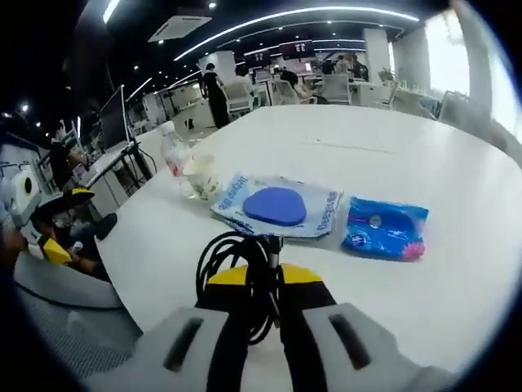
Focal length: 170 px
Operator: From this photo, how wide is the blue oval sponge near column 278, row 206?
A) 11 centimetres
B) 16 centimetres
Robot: A
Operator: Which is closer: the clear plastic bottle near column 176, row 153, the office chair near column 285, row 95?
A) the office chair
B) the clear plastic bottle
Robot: B
